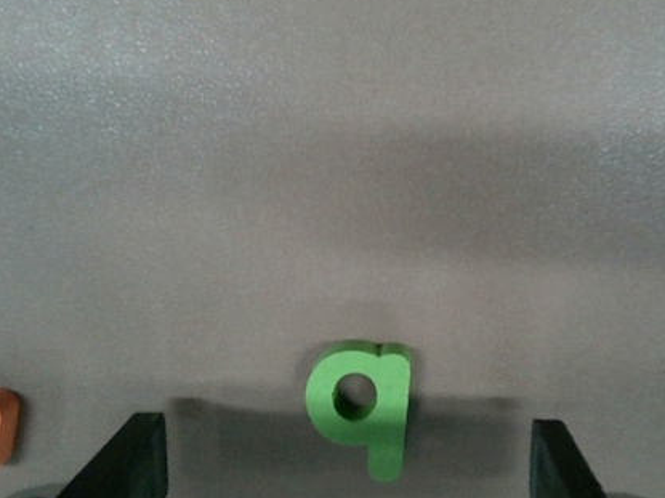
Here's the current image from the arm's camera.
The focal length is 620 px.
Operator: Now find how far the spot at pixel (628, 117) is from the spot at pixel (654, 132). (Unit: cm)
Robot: About 0.7 centimetres apart.
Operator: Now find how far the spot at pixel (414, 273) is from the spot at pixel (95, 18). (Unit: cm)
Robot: About 9.4 centimetres apart.
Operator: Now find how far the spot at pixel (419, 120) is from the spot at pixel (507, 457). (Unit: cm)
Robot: About 8.7 centimetres apart.
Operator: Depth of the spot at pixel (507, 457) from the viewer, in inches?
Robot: About 6.2 inches.
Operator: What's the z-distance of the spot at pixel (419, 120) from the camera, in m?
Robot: 0.142 metres from the camera.
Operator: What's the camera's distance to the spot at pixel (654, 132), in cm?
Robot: It's roughly 13.8 centimetres from the lens.
